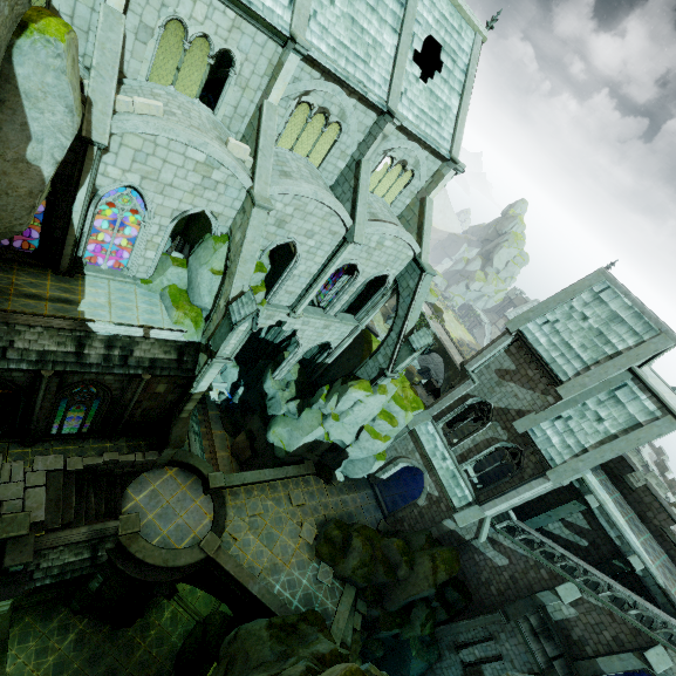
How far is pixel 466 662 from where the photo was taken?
23.8m

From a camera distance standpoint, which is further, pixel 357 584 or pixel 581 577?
pixel 357 584

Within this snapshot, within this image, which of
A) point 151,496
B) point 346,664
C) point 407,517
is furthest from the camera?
point 407,517

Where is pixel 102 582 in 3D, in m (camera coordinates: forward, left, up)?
(18.86, 11.96, -12.39)

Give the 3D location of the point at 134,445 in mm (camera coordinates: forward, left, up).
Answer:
(19932, 10974, -5775)

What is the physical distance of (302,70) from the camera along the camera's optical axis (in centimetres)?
1612

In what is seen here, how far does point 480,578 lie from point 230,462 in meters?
20.8

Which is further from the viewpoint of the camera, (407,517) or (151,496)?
(407,517)

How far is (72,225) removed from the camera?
13698 millimetres

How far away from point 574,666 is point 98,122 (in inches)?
1277

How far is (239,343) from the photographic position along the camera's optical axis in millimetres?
16220

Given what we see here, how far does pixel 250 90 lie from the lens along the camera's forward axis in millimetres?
15822

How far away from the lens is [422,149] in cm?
2159

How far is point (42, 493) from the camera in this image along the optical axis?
53.6 feet

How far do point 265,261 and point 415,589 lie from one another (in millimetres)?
21385

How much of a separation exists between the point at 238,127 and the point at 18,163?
10375 millimetres

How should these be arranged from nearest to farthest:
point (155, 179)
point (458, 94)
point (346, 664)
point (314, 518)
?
1. point (346, 664)
2. point (155, 179)
3. point (458, 94)
4. point (314, 518)

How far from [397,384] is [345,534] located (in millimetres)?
10308

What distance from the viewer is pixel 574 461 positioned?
20985mm

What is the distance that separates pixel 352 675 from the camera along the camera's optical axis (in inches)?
364

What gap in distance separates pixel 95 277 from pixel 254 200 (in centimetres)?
779

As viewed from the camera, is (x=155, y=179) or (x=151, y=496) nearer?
(x=155, y=179)

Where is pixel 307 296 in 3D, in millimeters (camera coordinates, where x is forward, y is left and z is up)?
(21971, 1818, 2430)
